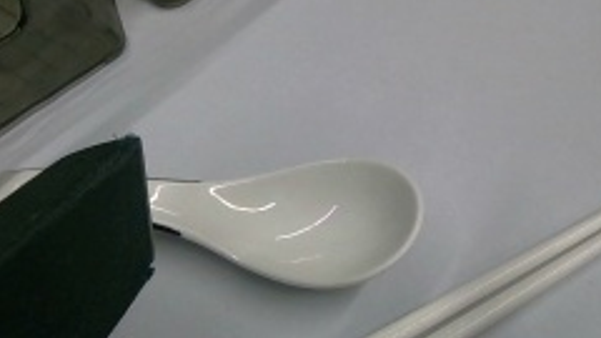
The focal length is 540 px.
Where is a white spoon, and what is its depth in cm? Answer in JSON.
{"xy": [304, 221], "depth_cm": 17.3}
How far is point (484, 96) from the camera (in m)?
0.216
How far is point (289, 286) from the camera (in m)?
0.159
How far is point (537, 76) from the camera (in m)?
0.226
